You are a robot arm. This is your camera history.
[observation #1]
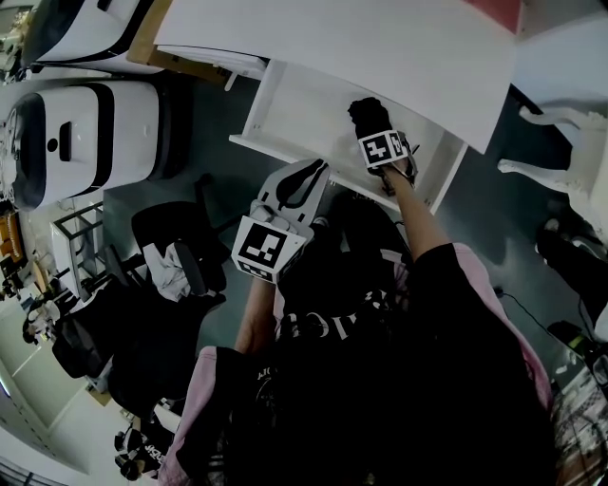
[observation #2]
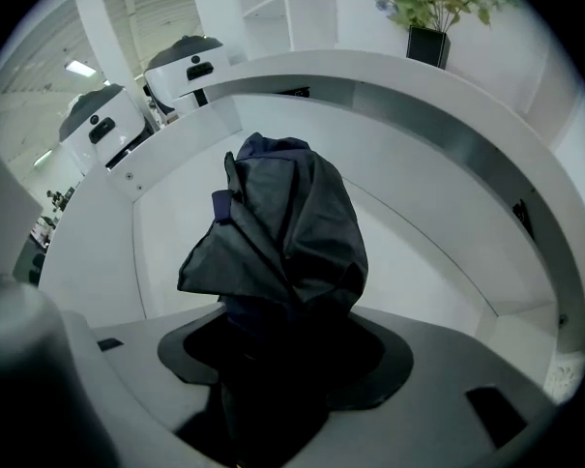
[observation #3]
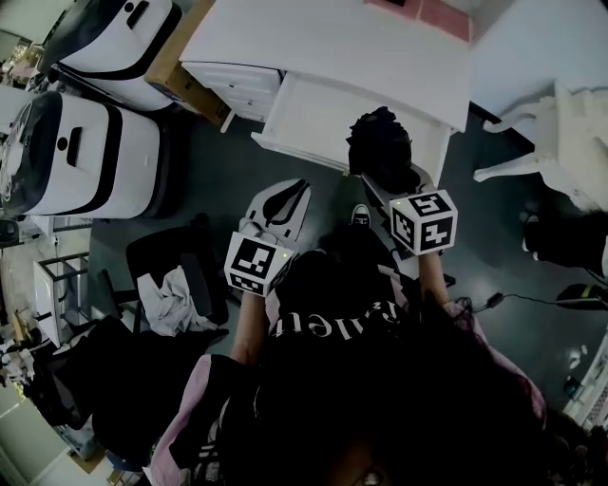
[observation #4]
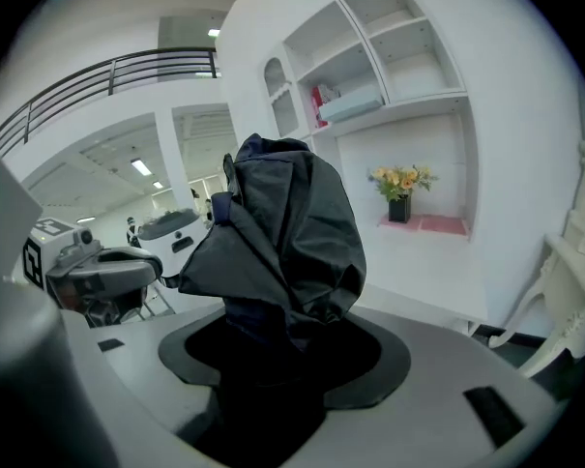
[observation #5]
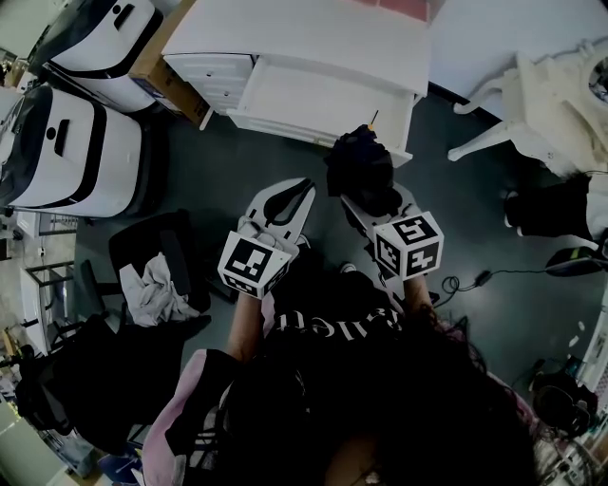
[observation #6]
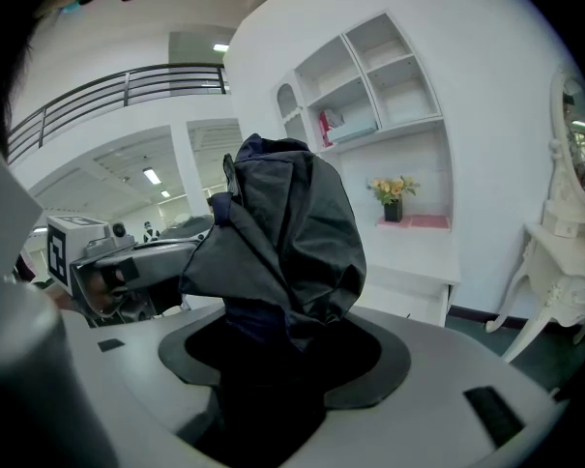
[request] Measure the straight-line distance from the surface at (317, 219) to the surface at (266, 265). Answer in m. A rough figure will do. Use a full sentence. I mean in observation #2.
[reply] The 3D distance between the surface at (317, 219) and the surface at (266, 265) comes to 0.04 m.
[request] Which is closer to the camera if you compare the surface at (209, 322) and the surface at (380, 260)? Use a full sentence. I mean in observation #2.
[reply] Depth-wise, of the surface at (209, 322) and the surface at (380, 260), the nearer is the surface at (209, 322).
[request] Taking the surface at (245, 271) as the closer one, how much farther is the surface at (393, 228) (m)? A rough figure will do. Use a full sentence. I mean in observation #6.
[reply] The surface at (393, 228) sits deeper in the scene than the surface at (245, 271), by 0.64 m.
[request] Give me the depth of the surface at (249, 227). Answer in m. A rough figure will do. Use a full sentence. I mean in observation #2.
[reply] Measured from the camera, the surface at (249, 227) is 0.07 m away.
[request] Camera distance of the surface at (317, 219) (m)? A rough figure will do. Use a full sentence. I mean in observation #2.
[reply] Relative to the camera, the surface at (317, 219) sits at a depth of 0.08 m.
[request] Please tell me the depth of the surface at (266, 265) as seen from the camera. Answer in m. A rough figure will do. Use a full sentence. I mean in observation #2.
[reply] The surface at (266, 265) appears at a camera distance of 0.07 m.
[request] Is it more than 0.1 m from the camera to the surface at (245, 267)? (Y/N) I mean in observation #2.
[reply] N.
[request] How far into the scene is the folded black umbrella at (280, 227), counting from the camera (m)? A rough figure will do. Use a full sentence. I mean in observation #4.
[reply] The depth of the folded black umbrella at (280, 227) is 0.08 m.
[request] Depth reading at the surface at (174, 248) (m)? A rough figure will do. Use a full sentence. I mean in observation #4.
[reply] Measured from the camera, the surface at (174, 248) is 0.81 m away.
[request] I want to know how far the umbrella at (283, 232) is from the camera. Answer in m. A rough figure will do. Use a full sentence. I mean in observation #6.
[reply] From where the picture was taken, the umbrella at (283, 232) is about 0.08 m away.
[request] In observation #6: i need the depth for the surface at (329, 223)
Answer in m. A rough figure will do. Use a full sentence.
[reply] The surface at (329, 223) appears at a camera distance of 0.08 m.
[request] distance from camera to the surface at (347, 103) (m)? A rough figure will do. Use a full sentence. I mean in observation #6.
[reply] The surface at (347, 103) has a depth from the camera of 0.75 m.
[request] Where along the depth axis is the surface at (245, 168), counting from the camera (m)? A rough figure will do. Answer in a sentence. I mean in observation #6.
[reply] The distance from the camera to the surface at (245, 168) comes out to 0.09 m.
